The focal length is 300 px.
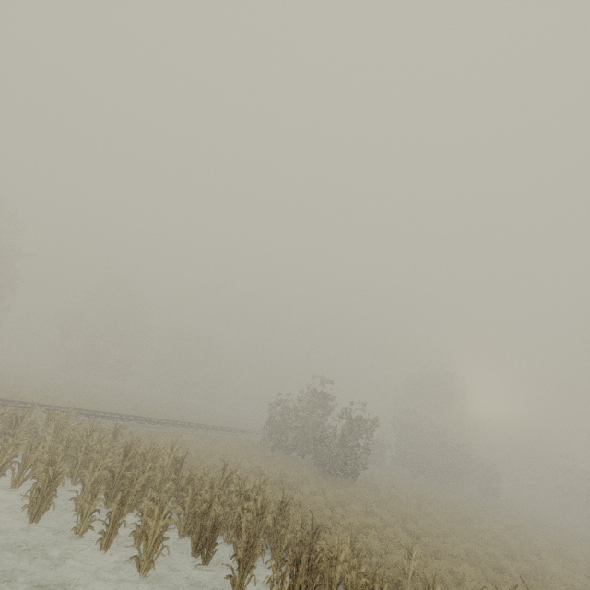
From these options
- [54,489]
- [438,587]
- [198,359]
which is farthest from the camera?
[198,359]

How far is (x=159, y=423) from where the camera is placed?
23344 mm

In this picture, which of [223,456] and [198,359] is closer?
[223,456]

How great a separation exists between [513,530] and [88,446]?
25520 millimetres

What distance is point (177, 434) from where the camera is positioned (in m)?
21.7

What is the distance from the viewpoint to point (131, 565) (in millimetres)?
6895

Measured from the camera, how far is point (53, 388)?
96.7ft

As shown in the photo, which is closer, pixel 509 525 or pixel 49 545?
pixel 49 545

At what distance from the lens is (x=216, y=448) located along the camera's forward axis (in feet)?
65.4

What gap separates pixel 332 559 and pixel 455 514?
17.3 metres

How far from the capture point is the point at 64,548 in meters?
6.88

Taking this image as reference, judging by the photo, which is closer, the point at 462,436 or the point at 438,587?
the point at 438,587

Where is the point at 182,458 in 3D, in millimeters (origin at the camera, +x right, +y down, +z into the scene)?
(-4142, 6002, 10820)

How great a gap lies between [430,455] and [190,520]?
34.5 m

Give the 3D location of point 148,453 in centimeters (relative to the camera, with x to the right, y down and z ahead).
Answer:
(-515, 557, 1040)

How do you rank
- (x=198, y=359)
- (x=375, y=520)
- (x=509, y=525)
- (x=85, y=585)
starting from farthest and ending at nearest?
(x=198, y=359)
(x=509, y=525)
(x=375, y=520)
(x=85, y=585)

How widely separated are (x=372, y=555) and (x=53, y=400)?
2363cm

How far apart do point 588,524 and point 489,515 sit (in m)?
25.5

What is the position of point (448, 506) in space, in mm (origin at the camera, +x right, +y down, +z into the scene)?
(11154, 15375, 21438)

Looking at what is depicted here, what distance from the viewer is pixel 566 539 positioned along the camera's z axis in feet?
65.8
